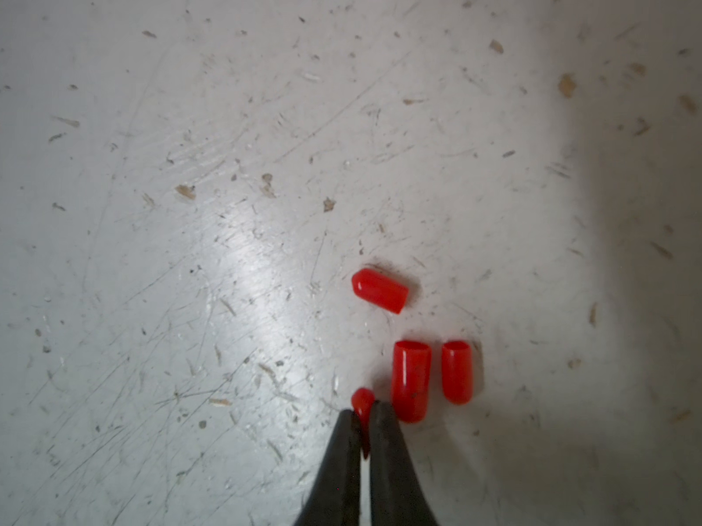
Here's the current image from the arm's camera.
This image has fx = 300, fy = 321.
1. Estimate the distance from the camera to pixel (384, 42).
9.3 cm
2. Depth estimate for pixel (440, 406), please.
10.0 cm
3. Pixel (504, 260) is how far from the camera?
9.3 cm
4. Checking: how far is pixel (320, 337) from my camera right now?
10.5 cm
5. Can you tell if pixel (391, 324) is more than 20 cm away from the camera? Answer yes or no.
no
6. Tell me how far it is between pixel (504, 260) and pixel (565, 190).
2.6 cm
